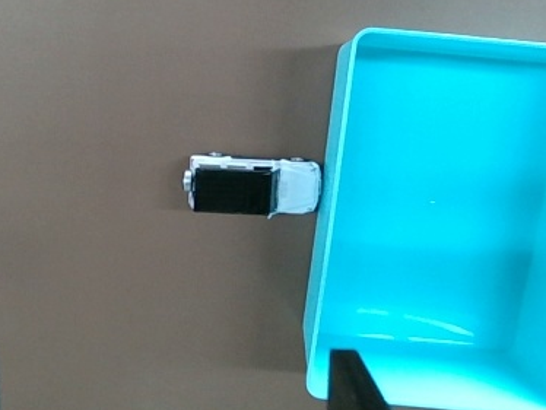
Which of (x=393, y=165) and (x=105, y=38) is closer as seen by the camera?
(x=105, y=38)

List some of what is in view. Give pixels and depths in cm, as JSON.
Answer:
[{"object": "cyan bin", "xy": [320, 238], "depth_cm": 52.6}, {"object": "white jeep toy", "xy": [248, 187], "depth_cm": 51.8}]

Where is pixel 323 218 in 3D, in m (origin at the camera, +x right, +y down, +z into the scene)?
(0.045, 0.011, 0.527)

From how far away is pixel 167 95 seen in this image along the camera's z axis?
1.756 feet

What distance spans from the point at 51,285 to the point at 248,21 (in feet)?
1.104

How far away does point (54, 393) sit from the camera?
610mm

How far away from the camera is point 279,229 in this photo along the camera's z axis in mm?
582

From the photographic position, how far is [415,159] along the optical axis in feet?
1.881

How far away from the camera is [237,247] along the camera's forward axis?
583mm

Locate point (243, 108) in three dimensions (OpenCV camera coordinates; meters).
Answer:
(-0.029, -0.094, 0.546)

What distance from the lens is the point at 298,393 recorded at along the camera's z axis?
631 mm

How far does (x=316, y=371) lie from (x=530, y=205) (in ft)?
0.888

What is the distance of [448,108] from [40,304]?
45.9 cm

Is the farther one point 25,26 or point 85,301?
point 85,301

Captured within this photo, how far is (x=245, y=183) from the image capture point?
516 mm

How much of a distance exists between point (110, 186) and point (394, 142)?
0.285 meters

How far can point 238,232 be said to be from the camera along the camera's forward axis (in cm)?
57.9

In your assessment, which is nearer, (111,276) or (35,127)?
(35,127)
